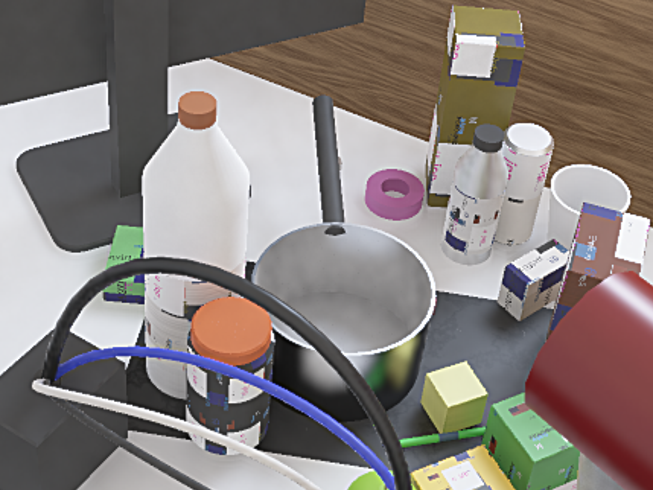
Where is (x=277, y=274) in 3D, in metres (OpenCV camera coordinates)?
(-0.047, 0.029, 1.235)

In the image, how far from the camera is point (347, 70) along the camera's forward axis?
1.762 metres

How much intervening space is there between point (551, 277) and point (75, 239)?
1.594 ft

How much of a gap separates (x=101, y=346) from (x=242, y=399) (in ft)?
0.661

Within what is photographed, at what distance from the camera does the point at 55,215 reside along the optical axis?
133.2 centimetres

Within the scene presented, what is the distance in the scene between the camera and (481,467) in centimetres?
109.6

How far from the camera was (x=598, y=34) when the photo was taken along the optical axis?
5.040 ft

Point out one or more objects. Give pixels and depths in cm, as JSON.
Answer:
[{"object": "block", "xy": [454, 397], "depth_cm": 115.1}, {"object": "jar", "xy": [221, 396], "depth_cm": 107.8}, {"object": "box", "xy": [533, 280], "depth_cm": 125.2}]

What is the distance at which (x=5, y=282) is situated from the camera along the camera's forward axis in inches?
50.07

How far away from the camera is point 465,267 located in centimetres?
133.7

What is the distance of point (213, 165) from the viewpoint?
101.6cm

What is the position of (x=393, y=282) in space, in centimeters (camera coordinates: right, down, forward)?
(6.6, 3.7, 125.1)

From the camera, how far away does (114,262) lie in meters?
1.258
